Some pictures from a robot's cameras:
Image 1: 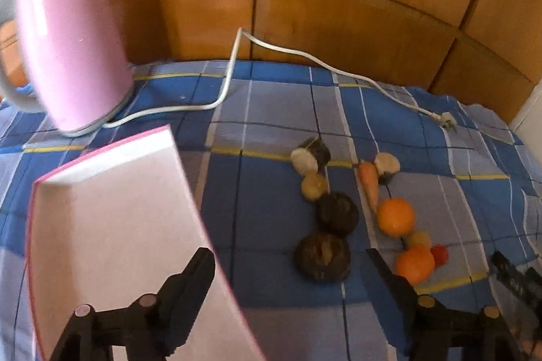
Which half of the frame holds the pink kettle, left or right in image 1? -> left
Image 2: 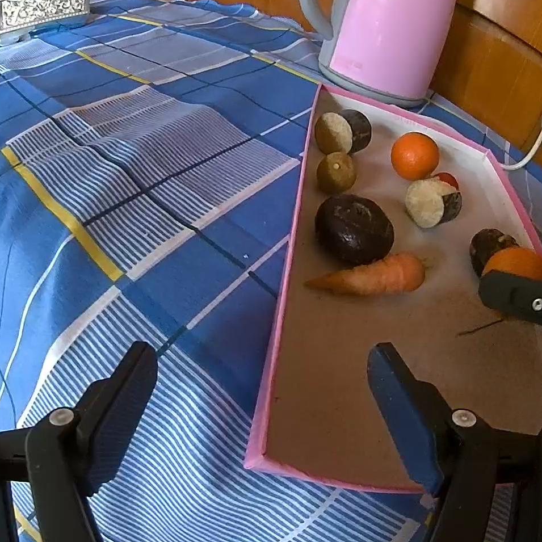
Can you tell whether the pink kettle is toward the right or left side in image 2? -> right
